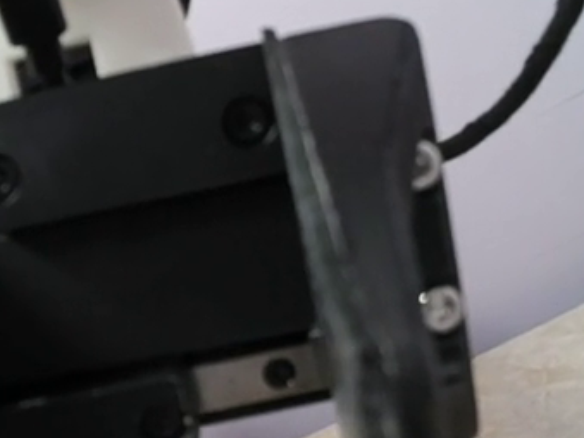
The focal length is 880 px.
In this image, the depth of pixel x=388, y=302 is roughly seven centimetres.
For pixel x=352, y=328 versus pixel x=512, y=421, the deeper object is pixel x=512, y=421.
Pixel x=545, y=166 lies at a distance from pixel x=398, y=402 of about eighty-two centimetres.
